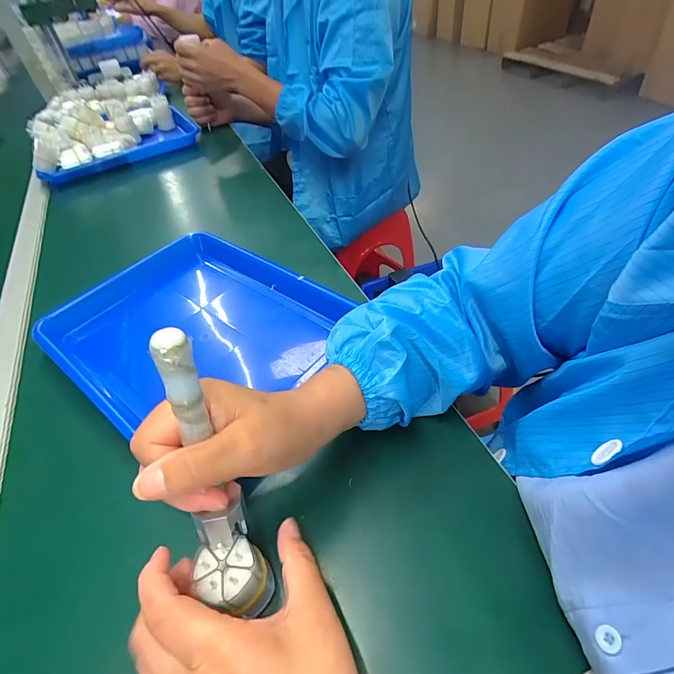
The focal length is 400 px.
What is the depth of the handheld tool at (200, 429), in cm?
22.0
